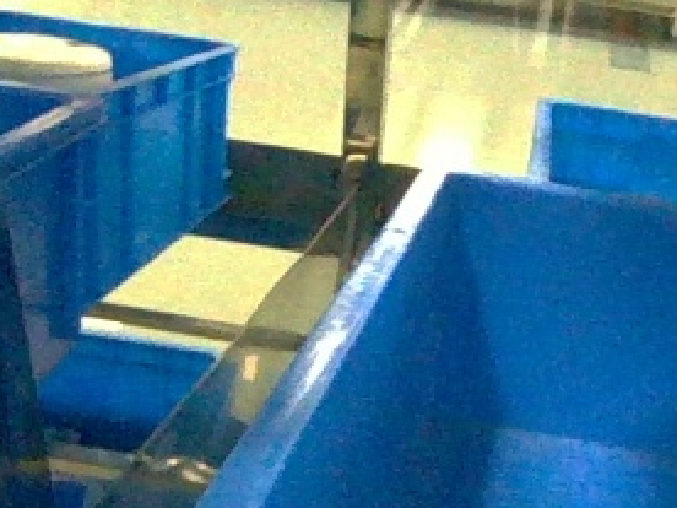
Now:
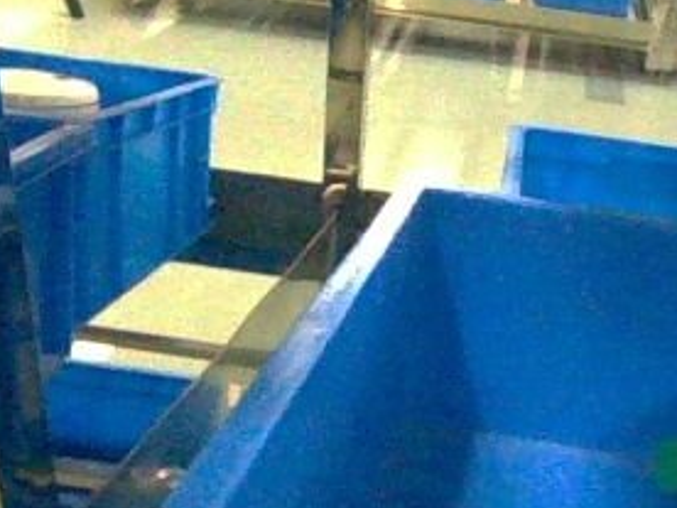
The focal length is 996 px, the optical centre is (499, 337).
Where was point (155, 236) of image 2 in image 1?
[169, 212]
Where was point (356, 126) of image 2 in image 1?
[377, 94]
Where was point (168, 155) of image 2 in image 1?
[182, 128]
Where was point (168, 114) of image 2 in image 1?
[182, 84]
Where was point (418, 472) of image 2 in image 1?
[438, 469]
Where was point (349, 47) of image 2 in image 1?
[371, 13]
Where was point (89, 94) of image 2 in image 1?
[102, 62]
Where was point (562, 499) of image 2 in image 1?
[588, 500]
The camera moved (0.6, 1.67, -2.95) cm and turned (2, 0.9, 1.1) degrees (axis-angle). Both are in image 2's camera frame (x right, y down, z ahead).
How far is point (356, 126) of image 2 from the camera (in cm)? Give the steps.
In image 1: (377, 94)
Lens distortion: small
Without the rotation = (377, 94) rotated by (-2, -0.9, -1.1) degrees = (358, 133)
Shift in y = 133 − 126 = 7 px, too small to triangulate
Depth by eye ≈ 103.7 cm
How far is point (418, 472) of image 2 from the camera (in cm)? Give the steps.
In image 1: (438, 469)
Lens distortion: small
Without the rotation = (438, 469) rotated by (-2, -0.9, -1.1) degrees = (425, 506)
Shift in y = 506 − 472 = 34 px
Pixels from centre = 506 − 337 = 169 px
Depth = (focal length × move down − pixels from centre × move ahead) / shift = (996 × 1.67 − 169 × (-2.95)) / 34 = (1663.32 − (-498.55)) / 34 = 2161.87 / 34 = 63.6 cm
